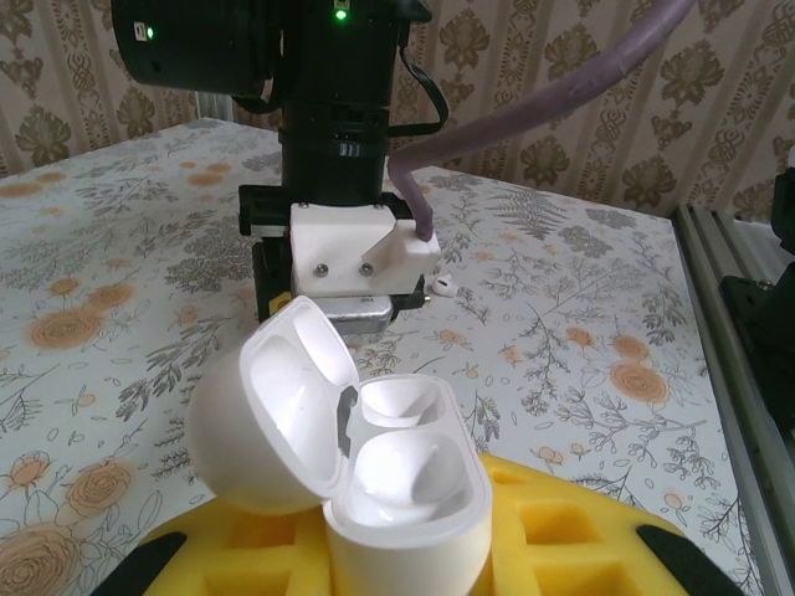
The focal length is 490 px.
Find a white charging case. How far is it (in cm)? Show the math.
Position in the image: (280, 446)
Endpoints: (228, 354), (483, 563)
Size in pixels = √((483 − 228)² + (563 − 354)²) = 330 px
True size ≈ 3.9 cm
Depth = focal length × true size ÷ size in pixels = 490 × 3.9 ÷ 330 = 5.8 cm
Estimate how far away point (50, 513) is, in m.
0.224
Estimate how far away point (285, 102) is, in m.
0.240
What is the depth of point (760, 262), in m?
0.524
